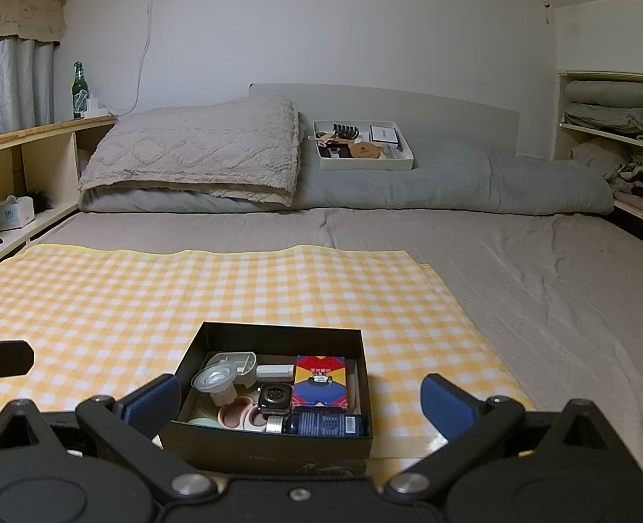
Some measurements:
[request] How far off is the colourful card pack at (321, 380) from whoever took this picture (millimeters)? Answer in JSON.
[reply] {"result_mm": 414}
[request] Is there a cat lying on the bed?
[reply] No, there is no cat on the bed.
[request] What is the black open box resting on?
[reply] It is resting on a yellow and white checked cloth spread over a bed.
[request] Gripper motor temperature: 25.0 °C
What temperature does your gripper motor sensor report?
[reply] 25.0 °C
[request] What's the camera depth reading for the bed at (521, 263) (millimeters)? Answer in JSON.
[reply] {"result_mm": 836}
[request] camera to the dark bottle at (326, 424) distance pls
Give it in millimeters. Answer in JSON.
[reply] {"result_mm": 322}
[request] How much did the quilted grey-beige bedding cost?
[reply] I can't tell its price from a photo.
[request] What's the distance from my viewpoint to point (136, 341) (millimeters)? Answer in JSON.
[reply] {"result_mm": 511}
